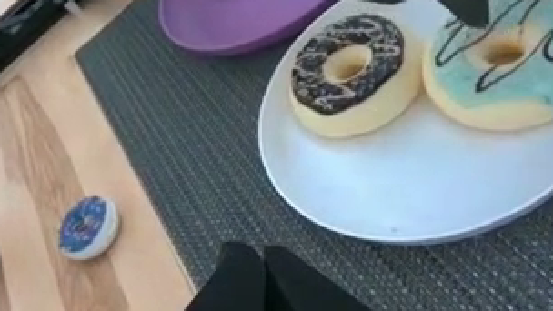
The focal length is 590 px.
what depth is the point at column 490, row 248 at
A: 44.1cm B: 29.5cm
B: 29.5cm
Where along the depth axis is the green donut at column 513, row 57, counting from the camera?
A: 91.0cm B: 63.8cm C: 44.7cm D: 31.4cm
D: 31.4cm
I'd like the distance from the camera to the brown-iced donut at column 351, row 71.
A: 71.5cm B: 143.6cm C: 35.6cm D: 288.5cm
C: 35.6cm
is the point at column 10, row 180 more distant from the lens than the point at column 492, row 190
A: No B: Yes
B: Yes
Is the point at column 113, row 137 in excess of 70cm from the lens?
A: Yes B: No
B: No
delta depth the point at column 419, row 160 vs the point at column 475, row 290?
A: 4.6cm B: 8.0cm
A: 4.6cm
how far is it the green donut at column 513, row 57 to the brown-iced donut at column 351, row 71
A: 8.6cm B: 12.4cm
A: 8.6cm
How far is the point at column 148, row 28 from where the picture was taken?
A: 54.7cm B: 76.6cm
A: 54.7cm
